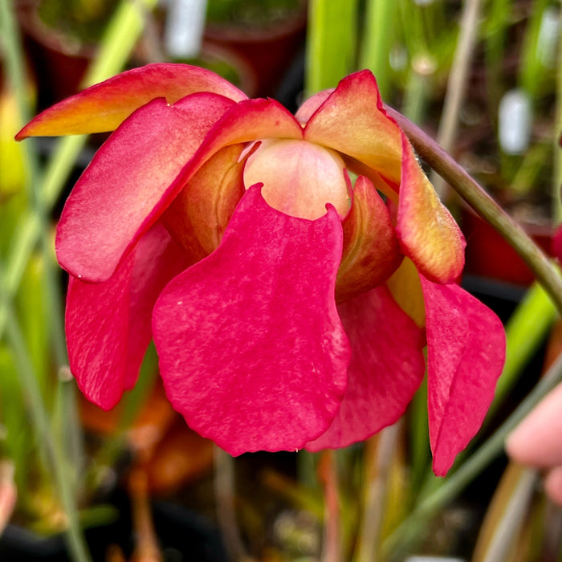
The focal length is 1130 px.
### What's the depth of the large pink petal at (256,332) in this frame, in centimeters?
14.4 centimeters

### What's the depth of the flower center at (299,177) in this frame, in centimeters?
15.2 centimeters

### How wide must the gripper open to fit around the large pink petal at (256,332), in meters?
0.025 meters

